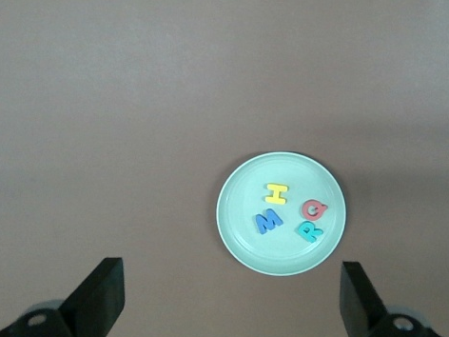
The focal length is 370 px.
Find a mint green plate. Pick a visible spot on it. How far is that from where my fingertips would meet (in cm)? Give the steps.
Where the fingertips would meet: at (232, 279), depth ≈ 16.4 cm
Mint green plate: at (279, 250), depth ≈ 59.6 cm
Forward = object depth − fingertip depth = 59.6 − 16.4 = 43.2 cm
Right of the fingertips ≈ 4.8 cm
Down from the fingertips ≈ 11.7 cm
Total distance = √(forward² + right² + down²) = √(43.2² + 4.8² + 11.7²) = 45.0 cm
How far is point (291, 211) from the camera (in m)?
0.588
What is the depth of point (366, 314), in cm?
11.5
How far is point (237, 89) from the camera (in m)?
0.566
